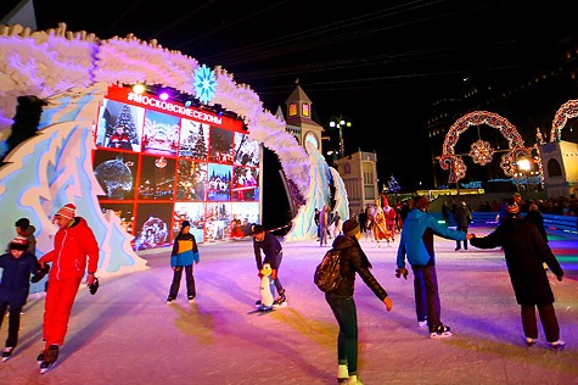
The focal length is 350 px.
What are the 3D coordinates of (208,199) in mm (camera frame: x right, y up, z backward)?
(-3888, -130, -17969)

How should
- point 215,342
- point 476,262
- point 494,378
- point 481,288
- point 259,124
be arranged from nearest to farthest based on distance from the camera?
point 494,378 < point 215,342 < point 481,288 < point 476,262 < point 259,124

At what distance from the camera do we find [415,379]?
3.55 metres

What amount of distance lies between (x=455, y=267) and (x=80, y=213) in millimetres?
9788

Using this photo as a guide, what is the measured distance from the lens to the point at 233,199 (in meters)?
19.1

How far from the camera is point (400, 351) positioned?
424cm

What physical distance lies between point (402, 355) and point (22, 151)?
8160mm

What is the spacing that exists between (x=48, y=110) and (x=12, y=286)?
18.1 feet

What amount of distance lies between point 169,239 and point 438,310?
47.1 ft

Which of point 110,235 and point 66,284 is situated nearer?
point 66,284

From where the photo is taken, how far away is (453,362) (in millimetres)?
3848

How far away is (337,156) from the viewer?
35.0 metres

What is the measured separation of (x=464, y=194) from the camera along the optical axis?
33.6 m

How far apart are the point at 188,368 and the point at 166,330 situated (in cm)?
153

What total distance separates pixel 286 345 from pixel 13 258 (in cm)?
350

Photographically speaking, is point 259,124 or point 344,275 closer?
point 344,275

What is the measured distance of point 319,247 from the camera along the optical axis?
14866 mm

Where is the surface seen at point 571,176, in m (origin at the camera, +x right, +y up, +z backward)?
(22.84, 1.44, -26.10)

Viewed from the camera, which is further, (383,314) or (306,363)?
(383,314)

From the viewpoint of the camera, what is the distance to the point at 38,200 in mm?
7863

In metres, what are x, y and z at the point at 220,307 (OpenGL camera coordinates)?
(-1.16, -1.97, -6.71)

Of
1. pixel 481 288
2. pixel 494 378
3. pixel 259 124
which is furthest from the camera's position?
pixel 259 124

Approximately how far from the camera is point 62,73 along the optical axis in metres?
8.05
